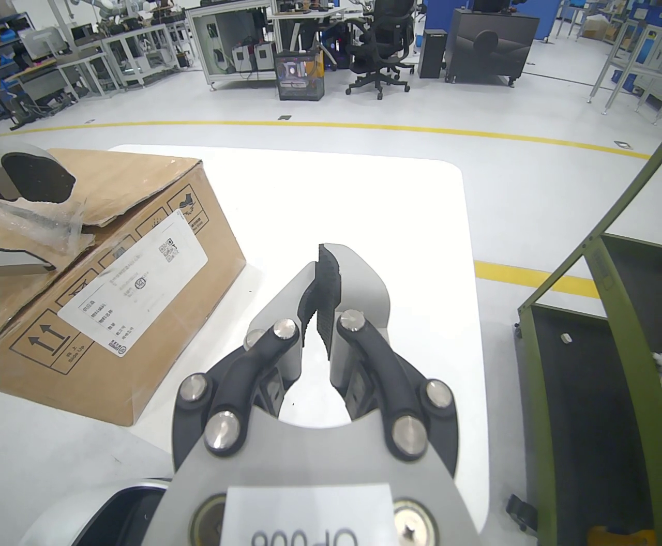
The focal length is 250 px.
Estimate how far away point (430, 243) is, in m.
0.371
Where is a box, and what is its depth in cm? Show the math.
Location: (119, 290)
Edge pixels: (68, 410), (166, 157)
Size in pixels = √((166 − 68)² + (410 − 157)²) = 271 px
Physical size ≈ 24.8 cm
Distance = focal length × physical size ÷ size in pixels = 250 × 24.8 ÷ 271 = 22.9 cm
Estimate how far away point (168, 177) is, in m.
0.237
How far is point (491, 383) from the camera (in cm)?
79.8
